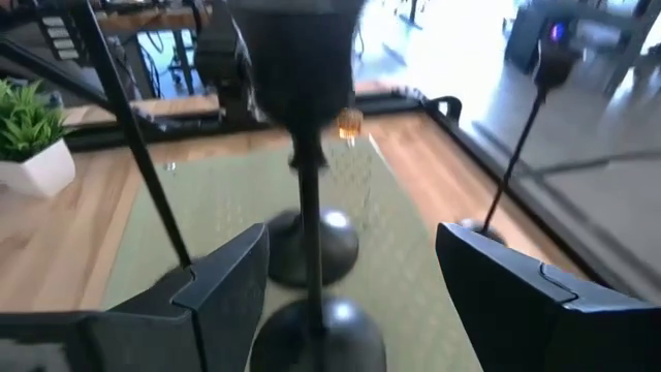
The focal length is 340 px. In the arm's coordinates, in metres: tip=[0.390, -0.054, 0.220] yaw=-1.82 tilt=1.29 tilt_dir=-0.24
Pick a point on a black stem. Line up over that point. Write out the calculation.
Black stem: at (540, 98)
Where the gripper would land: (359, 359)
Error right in the image ≈ 0.166 m
Error up in the image ≈ 0.191 m
Image right, in the arm's axes = (cos(yaw), sin(yaw)) = (cos(-1.82), sin(-1.82)) = (-0.247, -0.969)
Image up, in the arm's axes = (-sin(yaw), cos(yaw)) = (0.969, -0.247)
Move = error right * image right + error up * image up = 0.166 * (-0.247, -0.969) + 0.191 * (0.969, -0.247) = (0.144, -0.208) m
New position = tip + move = (0.390, -0.054) + (0.144, -0.208) = (0.534, -0.262) m
Distance to move = sqrt(0.144^2 + (-0.208)^2) = 0.253 m
Lined up to begin with (within 0.02 m)? 0.253 >= 0.02, so no
